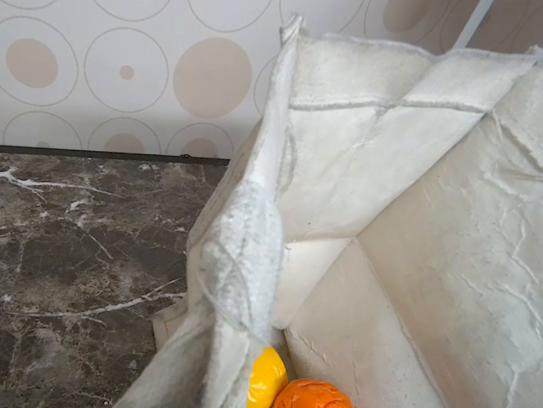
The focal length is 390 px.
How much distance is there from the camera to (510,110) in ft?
0.761

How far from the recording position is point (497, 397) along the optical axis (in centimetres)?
24.4

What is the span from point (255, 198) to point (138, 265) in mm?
331

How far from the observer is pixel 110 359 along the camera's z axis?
328 mm

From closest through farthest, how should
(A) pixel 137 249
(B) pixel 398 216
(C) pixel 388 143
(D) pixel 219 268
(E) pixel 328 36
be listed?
(D) pixel 219 268 < (E) pixel 328 36 < (C) pixel 388 143 < (B) pixel 398 216 < (A) pixel 137 249

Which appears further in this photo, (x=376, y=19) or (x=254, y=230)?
(x=376, y=19)

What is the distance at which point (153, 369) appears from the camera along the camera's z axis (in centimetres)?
8.5

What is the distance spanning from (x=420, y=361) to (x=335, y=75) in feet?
0.665

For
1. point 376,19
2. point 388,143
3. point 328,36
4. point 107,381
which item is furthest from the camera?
point 376,19

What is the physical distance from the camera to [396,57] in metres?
0.178

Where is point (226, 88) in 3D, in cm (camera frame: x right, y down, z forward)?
(-6.6, -14.5, 52.9)

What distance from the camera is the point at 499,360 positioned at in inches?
9.61

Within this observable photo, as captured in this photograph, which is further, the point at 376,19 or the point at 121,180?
the point at 376,19

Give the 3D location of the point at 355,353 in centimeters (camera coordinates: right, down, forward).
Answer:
(6.2, 11.0, 31.6)

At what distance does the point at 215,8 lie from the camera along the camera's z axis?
457mm

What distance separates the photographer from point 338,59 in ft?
0.542

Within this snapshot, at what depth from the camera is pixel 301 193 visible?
0.231 metres

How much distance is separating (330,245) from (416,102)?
13.4 centimetres

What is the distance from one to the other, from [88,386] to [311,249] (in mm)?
219

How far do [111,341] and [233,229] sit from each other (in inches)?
11.77

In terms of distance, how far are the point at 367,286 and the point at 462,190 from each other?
97 mm

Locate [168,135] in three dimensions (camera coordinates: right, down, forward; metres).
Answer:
(-0.152, -0.092, 0.549)

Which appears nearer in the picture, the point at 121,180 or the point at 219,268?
the point at 219,268
